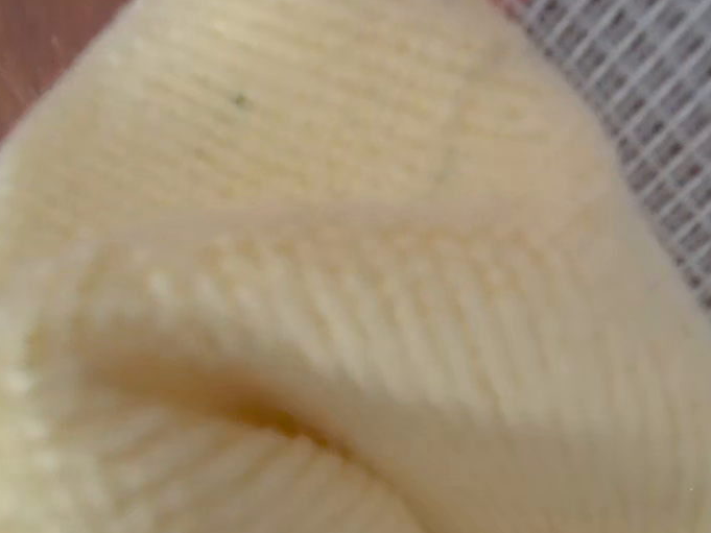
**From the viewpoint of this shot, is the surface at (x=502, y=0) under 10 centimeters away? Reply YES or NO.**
YES

